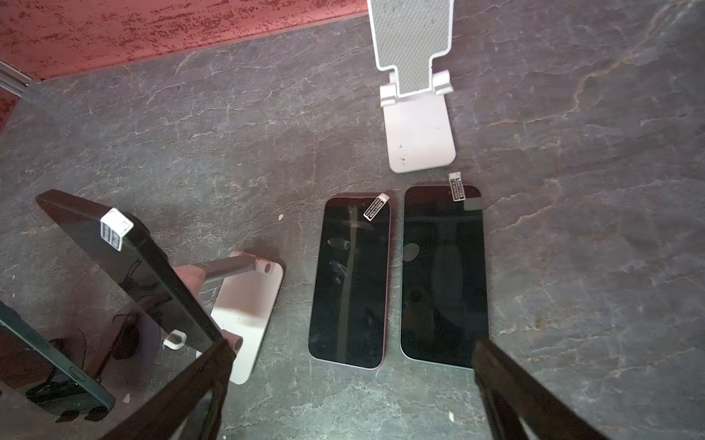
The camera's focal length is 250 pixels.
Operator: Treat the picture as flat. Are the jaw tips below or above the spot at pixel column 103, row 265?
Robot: In the picture, the jaw tips are below the spot at pixel column 103, row 265.
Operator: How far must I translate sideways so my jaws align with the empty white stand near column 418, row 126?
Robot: About 0.074 m to the right.
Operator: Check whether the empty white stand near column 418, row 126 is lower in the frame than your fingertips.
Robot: No.
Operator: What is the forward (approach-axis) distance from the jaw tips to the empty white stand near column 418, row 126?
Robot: About 0.220 m, forward only.
